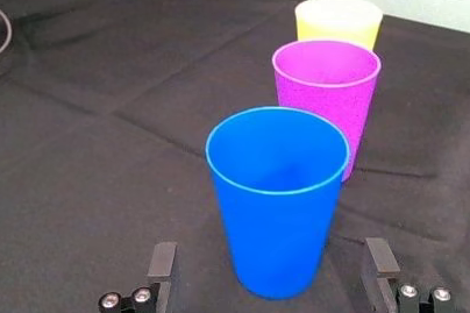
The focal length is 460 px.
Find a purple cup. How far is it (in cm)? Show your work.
Position in the image: (327, 100)
Opposite edges: (277, 91), (367, 116)
Size in pixels = √((367 − 277)² + (116 − 91)²) = 93 px
Physical size ≈ 5.5 cm
Depth = focal length × physical size / size in pixels = 460 × 5.5 / 93 = 27.2 cm
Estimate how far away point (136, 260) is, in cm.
25.3
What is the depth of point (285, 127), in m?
0.234
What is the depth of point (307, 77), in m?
0.311
